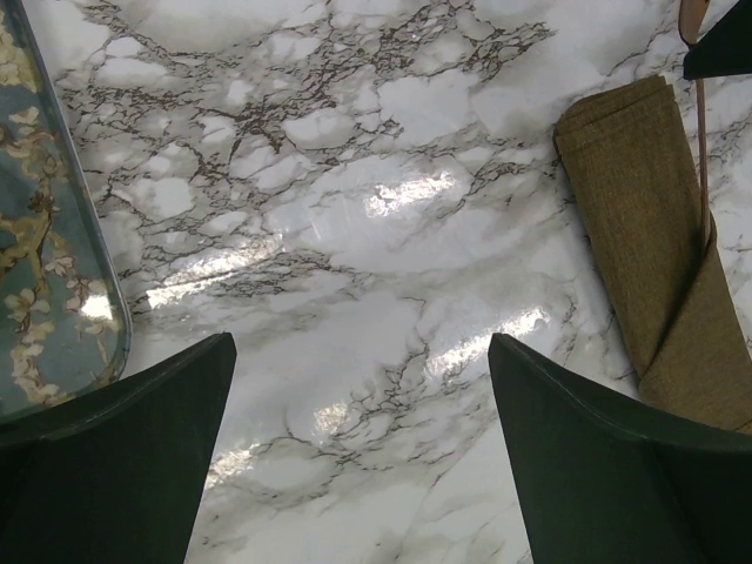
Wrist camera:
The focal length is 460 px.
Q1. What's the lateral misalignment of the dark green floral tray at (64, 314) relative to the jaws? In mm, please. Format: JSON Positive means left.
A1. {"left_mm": 156}

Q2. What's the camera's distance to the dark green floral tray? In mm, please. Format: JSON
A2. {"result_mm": 235}

